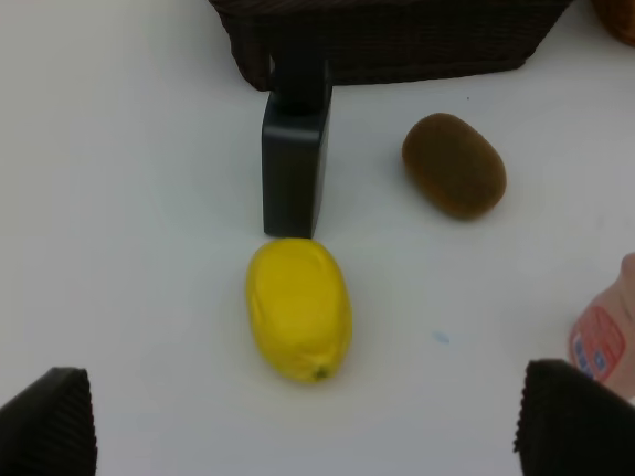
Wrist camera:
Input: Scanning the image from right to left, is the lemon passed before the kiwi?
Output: no
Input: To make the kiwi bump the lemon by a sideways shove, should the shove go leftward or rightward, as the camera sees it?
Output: leftward
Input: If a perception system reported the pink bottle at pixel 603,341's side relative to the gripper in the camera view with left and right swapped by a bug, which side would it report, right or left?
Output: left
